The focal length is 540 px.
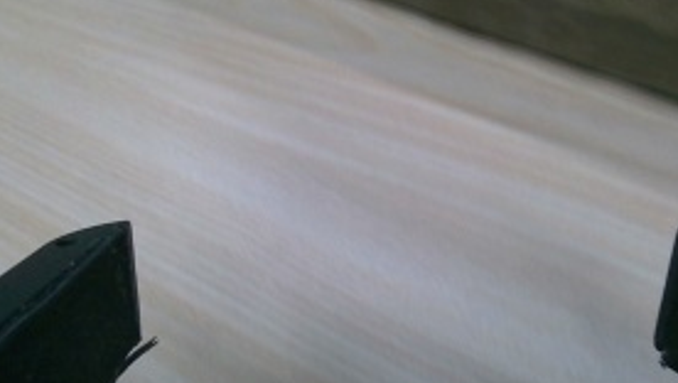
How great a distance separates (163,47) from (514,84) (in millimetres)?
119

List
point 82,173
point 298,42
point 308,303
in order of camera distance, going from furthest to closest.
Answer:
point 298,42
point 82,173
point 308,303

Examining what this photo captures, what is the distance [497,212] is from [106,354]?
4.14 inches

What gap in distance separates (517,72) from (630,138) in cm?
4.0

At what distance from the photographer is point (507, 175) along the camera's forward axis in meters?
0.153

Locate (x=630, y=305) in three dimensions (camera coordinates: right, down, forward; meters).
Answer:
(0.072, 0.028, 0.131)

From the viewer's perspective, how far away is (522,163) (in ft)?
0.509

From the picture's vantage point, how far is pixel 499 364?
0.125 m

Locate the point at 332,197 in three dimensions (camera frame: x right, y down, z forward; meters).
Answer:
(-0.002, 0.002, 0.151)

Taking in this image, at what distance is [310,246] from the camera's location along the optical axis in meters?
0.143

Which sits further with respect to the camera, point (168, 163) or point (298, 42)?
point (298, 42)

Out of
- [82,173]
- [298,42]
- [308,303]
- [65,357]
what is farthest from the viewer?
[298,42]

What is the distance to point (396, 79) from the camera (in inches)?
6.87

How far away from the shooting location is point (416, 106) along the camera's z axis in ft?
0.550

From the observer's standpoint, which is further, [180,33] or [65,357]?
[180,33]

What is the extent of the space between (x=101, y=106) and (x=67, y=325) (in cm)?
12.0

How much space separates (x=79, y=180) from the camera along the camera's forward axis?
0.514 feet

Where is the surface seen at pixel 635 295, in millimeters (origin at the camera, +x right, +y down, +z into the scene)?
(74, 26, 133)

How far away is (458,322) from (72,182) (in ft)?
0.380

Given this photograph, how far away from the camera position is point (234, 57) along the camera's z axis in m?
0.182

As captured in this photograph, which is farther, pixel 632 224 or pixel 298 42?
pixel 298 42

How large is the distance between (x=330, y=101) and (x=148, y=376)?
0.311 ft

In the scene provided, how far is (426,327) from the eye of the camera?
5.12 inches
